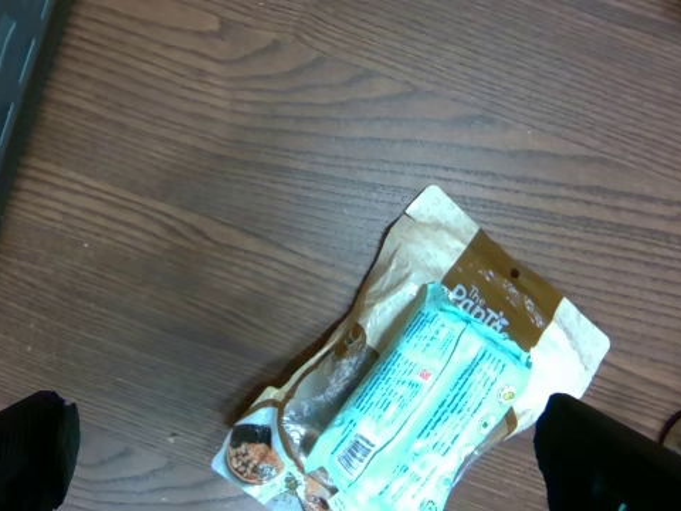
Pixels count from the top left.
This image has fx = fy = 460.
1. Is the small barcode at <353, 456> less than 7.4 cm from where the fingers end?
No
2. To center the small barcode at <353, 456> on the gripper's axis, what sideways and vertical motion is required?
Right by 3.6 cm / down by 14.0 cm
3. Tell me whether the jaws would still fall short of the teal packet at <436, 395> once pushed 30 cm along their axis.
No
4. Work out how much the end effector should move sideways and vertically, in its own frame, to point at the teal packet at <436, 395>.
Right by 8.0 cm / down by 10.7 cm
